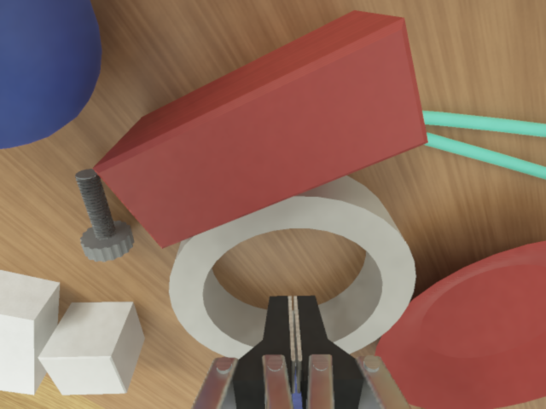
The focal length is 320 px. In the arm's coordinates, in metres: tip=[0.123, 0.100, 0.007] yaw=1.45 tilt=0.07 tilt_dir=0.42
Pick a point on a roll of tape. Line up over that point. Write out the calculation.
Roll of tape: at (339, 313)
Spot straight below the gripper: (286, 254)
Error right in the image: about 0.027 m
Error up in the image: about -0.032 m
Image right, in the arm's axes = (cos(yaw), sin(yaw)) = (cos(1.45), sin(1.45)) = (0.121, 0.993)
Image up, in the arm's axes = (-sin(yaw), cos(yaw)) = (-0.993, 0.121)
Move = error right * image right + error up * image up = 0.027 * (0.121, 0.993) + (-0.032) * (-0.993, 0.121) = (0.035, 0.023) m
Goal = tip + move = (0.123, 0.100) + (0.035, 0.023) = (0.158, 0.123) m
Distance to move = sqrt(0.035^2 + 0.023^2) = 0.042 m
Lined up already (within 0.02 m)? 0.042 >= 0.02, so no
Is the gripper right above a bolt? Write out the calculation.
Bolt: at (99, 213)
Spot straight below the gripper: (286, 254)
Error right in the image: about -0.072 m
Error up in the image: about 0.037 m
Image right, in the arm's axes = (cos(yaw), sin(yaw)) = (cos(1.45), sin(1.45)) = (0.121, 0.993)
Image up, in the arm's axes = (-sin(yaw), cos(yaw)) = (-0.993, 0.121)
Move = error right * image right + error up * image up = -0.072 * (0.121, 0.993) + 0.037 * (-0.993, 0.121) = (-0.045, -0.067) m
Goal = tip + move = (0.123, 0.100) + (-0.045, -0.067) = (0.078, 0.033) m
Distance to move = sqrt((-0.045)^2 + (-0.067)^2) = 0.081 m
Lined up (within 0.02 m)? 0.081 >= 0.02, so no
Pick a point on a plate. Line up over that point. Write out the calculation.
Plate: at (474, 336)
Spot straight below the gripper: (286, 254)
Error right in the image: about 0.112 m
Error up in the image: about -0.067 m
Image right, in the arm's axes = (cos(yaw), sin(yaw)) = (cos(1.45), sin(1.45)) = (0.121, 0.993)
Image up, in the arm's axes = (-sin(yaw), cos(yaw)) = (-0.993, 0.121)
Move = error right * image right + error up * image up = 0.112 * (0.121, 0.993) + (-0.067) * (-0.993, 0.121) = (0.080, 0.103) m
Goal = tip + move = (0.123, 0.100) + (0.080, 0.103) = (0.203, 0.203) m
Distance to move = sqrt(0.080^2 + 0.103^2) = 0.130 m
Lined up already (within 0.02 m)? 0.130 >= 0.02, so no
